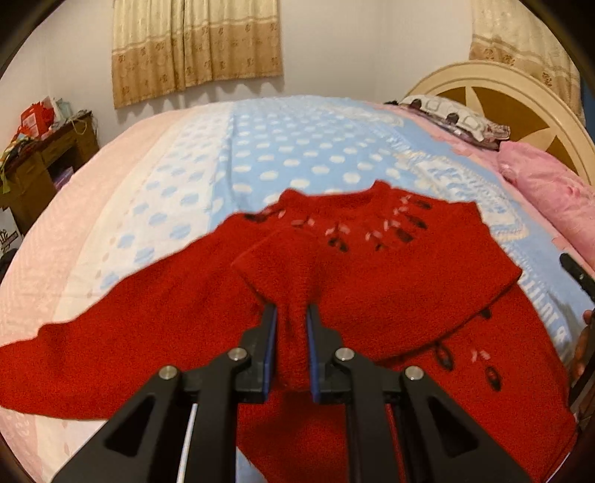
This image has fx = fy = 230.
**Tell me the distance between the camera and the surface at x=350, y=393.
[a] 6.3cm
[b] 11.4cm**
[a] 6.3cm

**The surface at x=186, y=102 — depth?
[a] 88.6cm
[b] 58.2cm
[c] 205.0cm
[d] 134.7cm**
[d] 134.7cm

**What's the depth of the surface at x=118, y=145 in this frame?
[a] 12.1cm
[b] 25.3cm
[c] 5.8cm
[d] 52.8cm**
[d] 52.8cm

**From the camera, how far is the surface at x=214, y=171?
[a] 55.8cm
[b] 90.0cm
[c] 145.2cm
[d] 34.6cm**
[d] 34.6cm

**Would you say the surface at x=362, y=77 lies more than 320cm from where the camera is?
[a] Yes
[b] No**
[b] No

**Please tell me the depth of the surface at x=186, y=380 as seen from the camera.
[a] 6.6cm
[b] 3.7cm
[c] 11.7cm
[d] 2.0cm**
[a] 6.6cm

